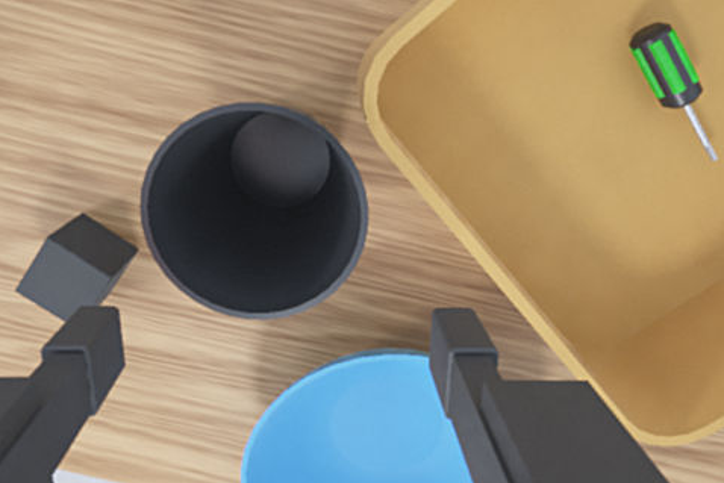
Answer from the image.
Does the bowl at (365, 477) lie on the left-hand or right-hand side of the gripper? Right.
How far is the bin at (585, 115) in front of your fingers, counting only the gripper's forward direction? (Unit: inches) About 7.1 in, forward only.
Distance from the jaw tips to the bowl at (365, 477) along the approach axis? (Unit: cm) 18.5 cm.
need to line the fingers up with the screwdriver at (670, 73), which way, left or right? Looks like right.
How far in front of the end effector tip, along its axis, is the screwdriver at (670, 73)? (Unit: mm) Approximately 160 mm.
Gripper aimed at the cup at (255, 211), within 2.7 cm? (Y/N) N
